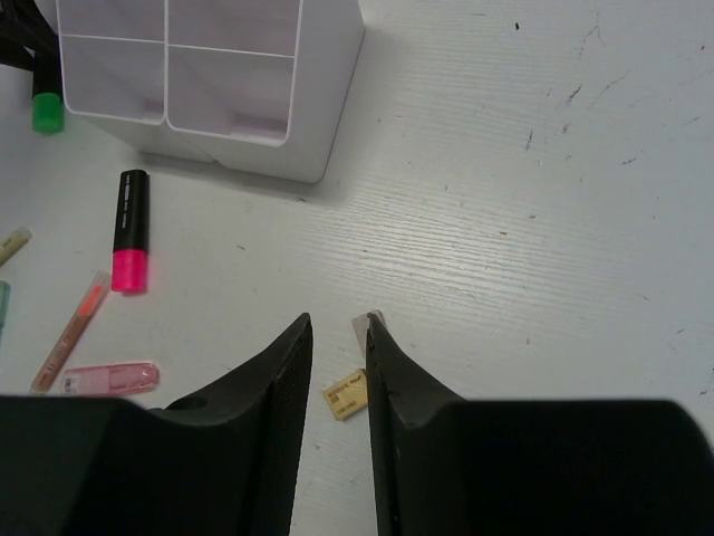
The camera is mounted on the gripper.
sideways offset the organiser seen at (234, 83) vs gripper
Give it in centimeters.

8.1 cm left.

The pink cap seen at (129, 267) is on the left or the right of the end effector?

Left.

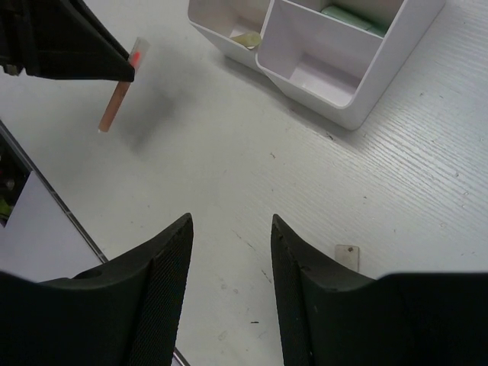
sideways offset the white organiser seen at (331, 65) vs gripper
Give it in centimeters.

9.1 cm right.

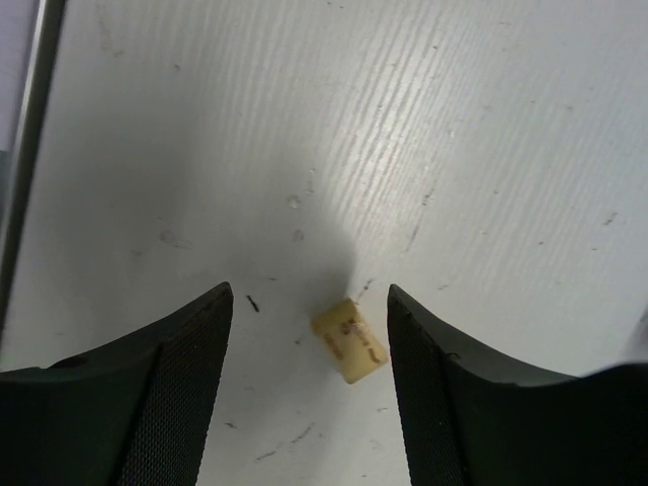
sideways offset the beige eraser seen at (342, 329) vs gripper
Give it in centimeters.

1.4 cm right.

